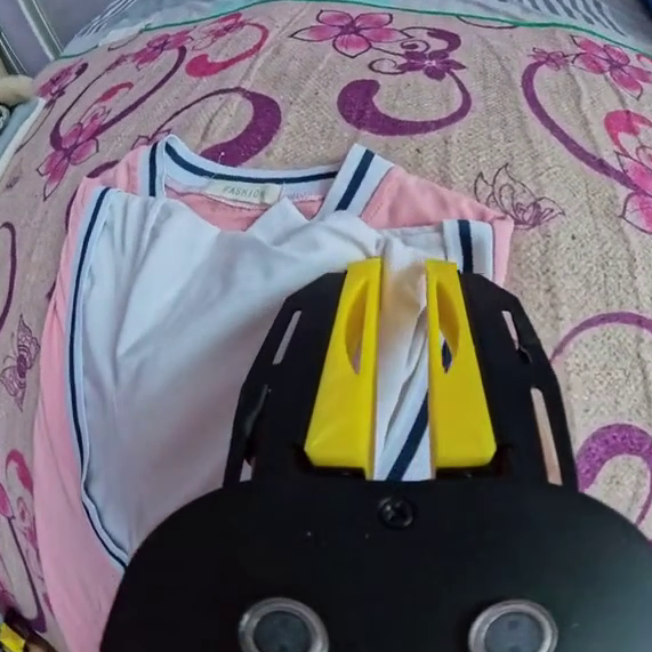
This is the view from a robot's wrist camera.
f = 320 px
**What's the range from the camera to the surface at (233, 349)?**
18.2 cm

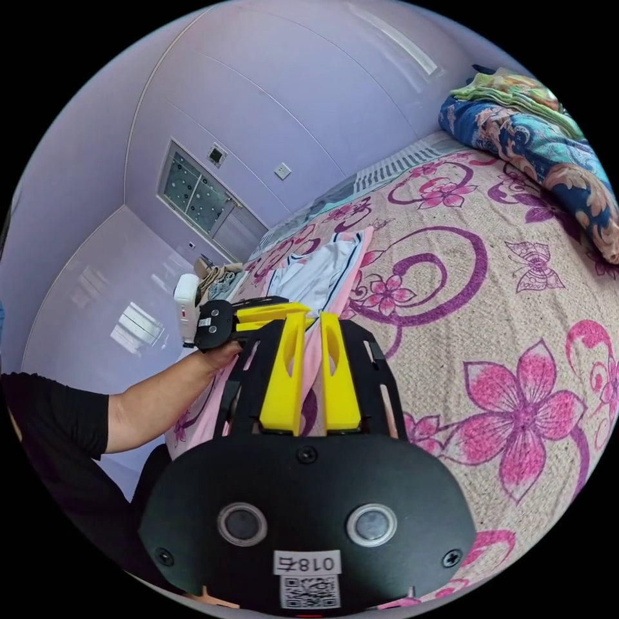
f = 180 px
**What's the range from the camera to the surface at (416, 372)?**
16.5 cm

